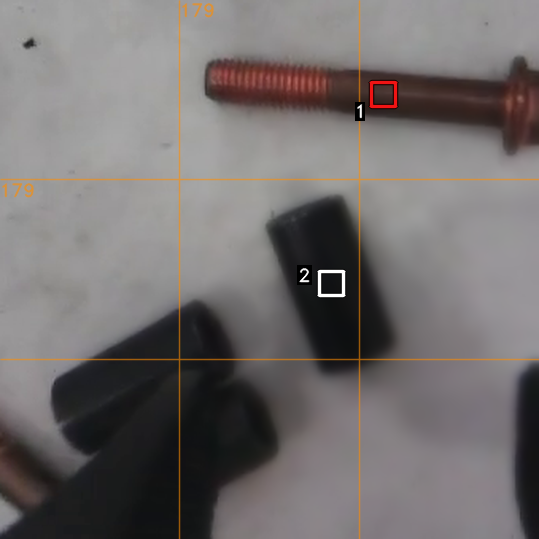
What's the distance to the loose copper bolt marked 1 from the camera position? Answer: 159 millimetres
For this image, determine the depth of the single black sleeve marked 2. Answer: 157 millimetres
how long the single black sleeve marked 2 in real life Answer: 35 millimetres
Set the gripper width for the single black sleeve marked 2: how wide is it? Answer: 17 millimetres
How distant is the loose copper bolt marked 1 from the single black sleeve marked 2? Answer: 40 millimetres
